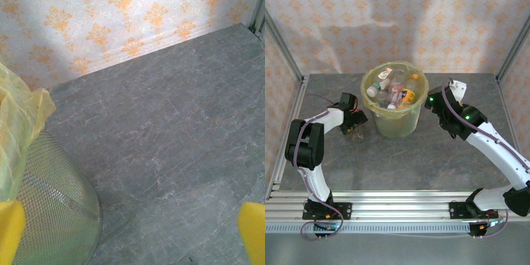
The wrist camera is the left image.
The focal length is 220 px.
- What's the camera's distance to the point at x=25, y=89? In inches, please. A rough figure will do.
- Approx. 7 in.
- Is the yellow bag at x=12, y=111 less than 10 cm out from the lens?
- No.
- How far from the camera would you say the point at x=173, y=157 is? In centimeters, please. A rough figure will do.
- Approx. 42 cm.
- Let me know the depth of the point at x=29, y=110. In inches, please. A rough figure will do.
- Approx. 6 in.
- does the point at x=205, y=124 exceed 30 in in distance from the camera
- No.
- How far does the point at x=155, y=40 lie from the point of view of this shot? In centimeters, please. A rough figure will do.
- Approx. 55 cm.
